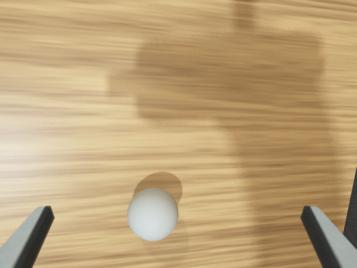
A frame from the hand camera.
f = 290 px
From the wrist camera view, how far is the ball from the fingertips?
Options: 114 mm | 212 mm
114 mm
